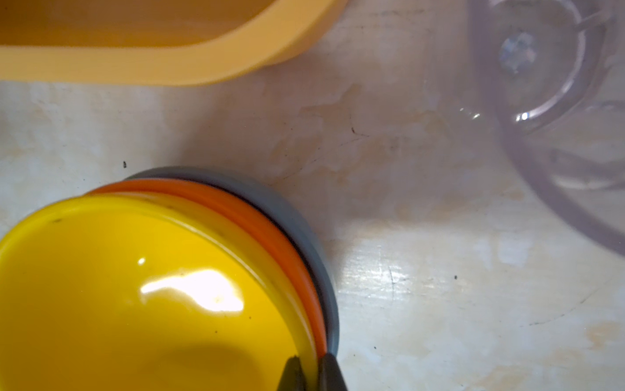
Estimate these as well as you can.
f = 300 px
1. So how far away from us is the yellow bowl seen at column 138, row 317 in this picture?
12.9 cm
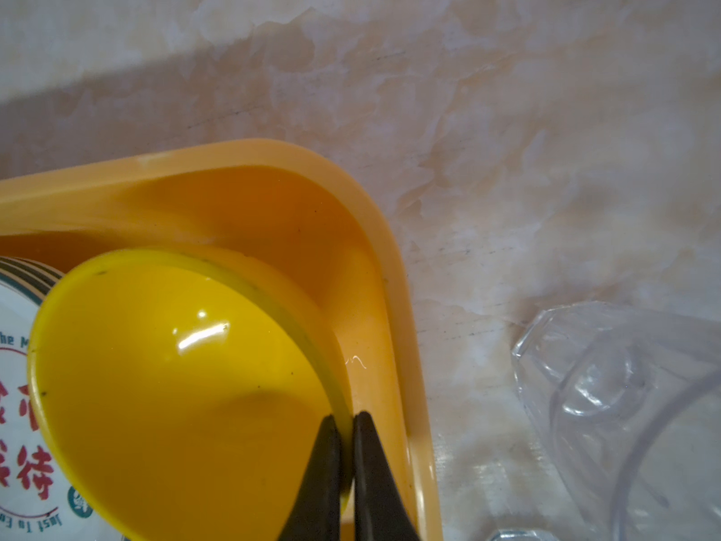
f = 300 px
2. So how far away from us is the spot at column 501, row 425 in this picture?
17.0 cm
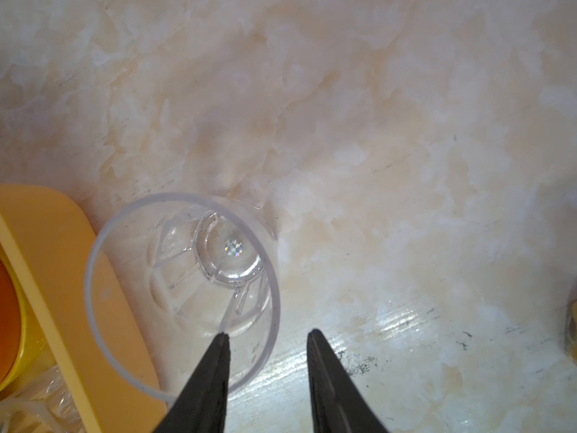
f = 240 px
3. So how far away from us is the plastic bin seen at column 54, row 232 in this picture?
13.9 cm
